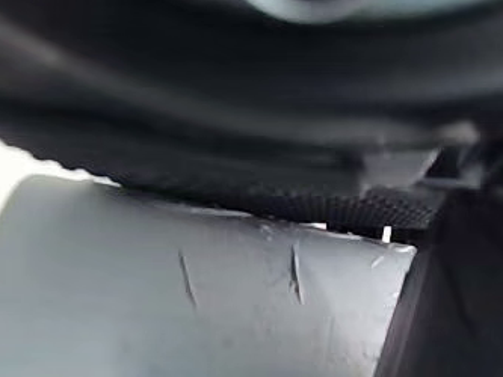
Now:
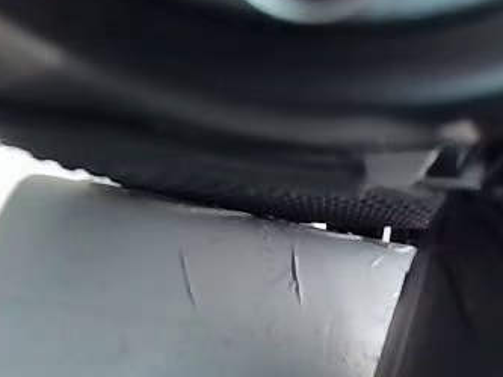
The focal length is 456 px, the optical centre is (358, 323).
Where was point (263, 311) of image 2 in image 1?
moved
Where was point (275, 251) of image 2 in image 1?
moved
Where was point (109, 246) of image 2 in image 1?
moved
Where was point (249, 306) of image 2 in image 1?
moved
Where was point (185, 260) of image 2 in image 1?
moved
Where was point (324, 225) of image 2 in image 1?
moved
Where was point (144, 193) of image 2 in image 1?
on the gripper
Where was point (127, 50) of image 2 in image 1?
on the gripper
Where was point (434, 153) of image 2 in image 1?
on the gripper
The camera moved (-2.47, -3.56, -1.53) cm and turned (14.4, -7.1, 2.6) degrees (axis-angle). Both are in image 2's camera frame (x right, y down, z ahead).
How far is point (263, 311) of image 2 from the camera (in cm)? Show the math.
Same point in image 1: it moved, so can't triangulate
Depth ~ 7.9 cm
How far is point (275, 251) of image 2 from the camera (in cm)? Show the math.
Same point in image 1: it moved, so can't triangulate
Depth ~ 8.2 cm
